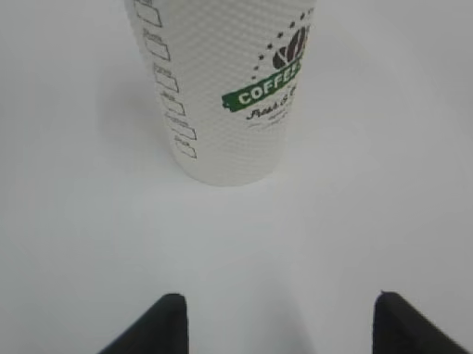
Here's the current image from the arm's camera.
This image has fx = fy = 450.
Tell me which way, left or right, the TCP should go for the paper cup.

Left.

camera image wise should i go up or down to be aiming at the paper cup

Up.

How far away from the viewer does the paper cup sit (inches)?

~6 in.

